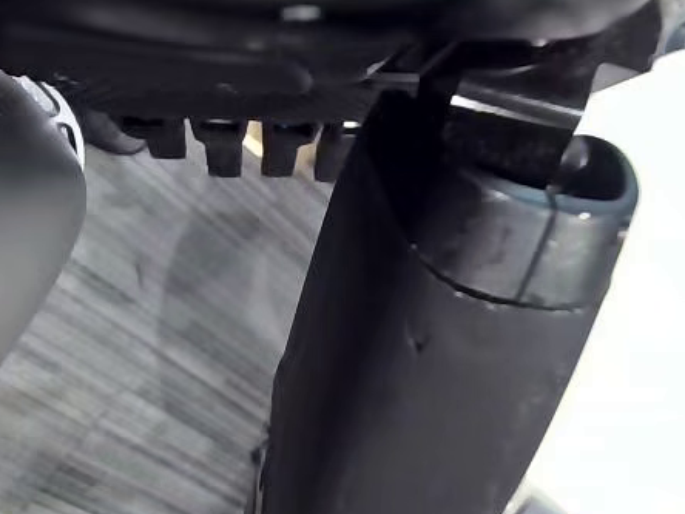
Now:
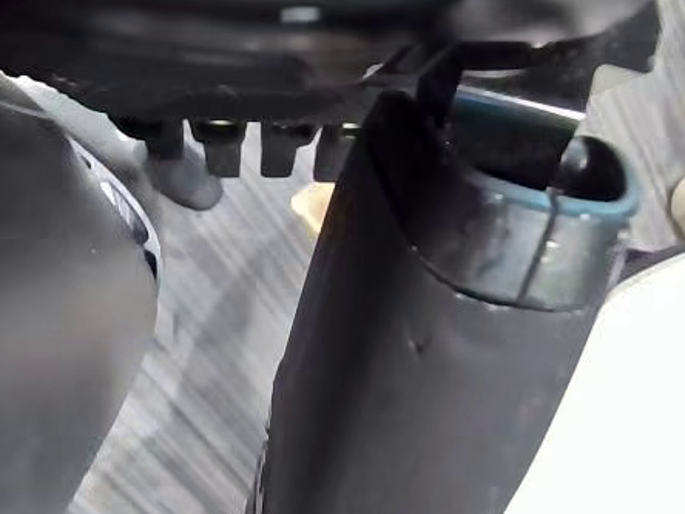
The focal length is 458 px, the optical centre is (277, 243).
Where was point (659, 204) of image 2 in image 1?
hidden
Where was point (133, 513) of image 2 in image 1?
[144, 457]
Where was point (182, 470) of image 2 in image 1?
[182, 409]
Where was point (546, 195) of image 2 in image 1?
on the gripper
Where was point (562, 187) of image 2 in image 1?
on the gripper
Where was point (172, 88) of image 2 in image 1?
on the gripper
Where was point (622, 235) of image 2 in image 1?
on the gripper
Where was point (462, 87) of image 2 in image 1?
on the gripper
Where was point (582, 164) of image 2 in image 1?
on the gripper
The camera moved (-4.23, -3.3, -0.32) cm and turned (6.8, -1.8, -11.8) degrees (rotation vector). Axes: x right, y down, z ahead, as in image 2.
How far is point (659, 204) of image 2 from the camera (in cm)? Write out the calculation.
In image 1: hidden, so can't triangulate
Depth by eye ~ 86.6 cm
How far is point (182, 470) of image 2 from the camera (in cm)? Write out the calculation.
In image 1: (182, 409)
Lens distortion: small
Without the rotation = (182, 409) rotated by (-6.8, 1.8, 11.8) degrees = (154, 449)
Shift in x = 154 - 182 = -28 px
Pixels from centre = 154 - 277 = -123 px
Depth = (focal length * move right - pixels from centre * move ahead) / shift = (458 * (-4.23) - (-123) * (-0.32)) / (-28) = (-1937.34 - 39.36) / (-28) = -1976.7 / (-28) = 70.6 cm
